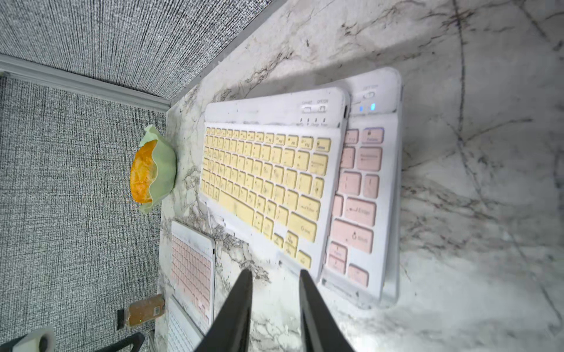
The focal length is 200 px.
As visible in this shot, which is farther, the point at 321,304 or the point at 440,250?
the point at 440,250

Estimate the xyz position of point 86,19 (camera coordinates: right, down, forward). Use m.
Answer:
(-0.356, -0.267, 0.371)

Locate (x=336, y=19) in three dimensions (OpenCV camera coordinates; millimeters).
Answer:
(59, -135, 188)

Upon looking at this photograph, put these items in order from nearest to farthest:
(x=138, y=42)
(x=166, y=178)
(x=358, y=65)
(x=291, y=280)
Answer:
(x=358, y=65) → (x=291, y=280) → (x=138, y=42) → (x=166, y=178)

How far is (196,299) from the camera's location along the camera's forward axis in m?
0.397

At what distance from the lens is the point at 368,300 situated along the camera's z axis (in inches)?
5.07

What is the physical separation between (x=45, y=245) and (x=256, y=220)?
70.5 centimetres

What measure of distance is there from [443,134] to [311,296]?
0.124 m

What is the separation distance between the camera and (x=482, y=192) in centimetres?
11.1

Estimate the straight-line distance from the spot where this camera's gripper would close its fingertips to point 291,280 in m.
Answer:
0.134

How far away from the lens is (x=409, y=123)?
0.139 meters

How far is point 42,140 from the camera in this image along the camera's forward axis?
21.19 inches

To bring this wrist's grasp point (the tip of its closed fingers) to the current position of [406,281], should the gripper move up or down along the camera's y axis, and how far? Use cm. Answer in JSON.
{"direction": "down", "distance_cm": 2.0}

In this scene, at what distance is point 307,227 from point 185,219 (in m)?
0.407

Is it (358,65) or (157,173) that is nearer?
(358,65)

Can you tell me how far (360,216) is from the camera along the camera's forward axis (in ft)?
0.441

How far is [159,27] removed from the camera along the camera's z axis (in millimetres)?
384

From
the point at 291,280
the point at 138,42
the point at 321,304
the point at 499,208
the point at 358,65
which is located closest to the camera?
the point at 321,304

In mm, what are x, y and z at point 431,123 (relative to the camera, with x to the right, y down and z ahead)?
(103, -29, 129)

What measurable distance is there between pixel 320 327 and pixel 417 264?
107 mm

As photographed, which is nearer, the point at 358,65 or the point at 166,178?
the point at 358,65

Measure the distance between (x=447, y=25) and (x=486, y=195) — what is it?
0.331 feet

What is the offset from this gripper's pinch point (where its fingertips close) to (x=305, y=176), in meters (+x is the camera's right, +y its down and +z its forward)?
(0.025, -0.047, 0.068)

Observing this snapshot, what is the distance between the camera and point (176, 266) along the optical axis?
49.6 centimetres

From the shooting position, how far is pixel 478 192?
0.111 meters

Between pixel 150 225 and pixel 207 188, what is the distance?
54.6cm

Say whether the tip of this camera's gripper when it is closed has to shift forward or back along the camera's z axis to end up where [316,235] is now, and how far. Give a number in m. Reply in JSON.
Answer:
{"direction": "forward", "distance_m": 0.060}
